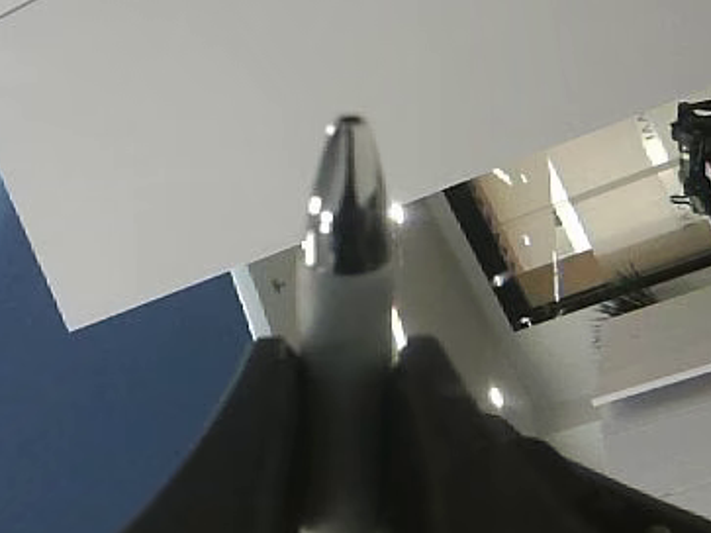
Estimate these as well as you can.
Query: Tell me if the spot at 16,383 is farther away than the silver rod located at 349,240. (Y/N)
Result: Y
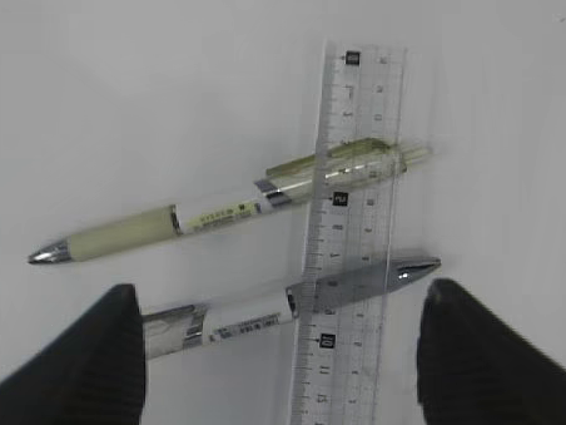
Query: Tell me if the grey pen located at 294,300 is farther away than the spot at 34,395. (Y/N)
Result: Y
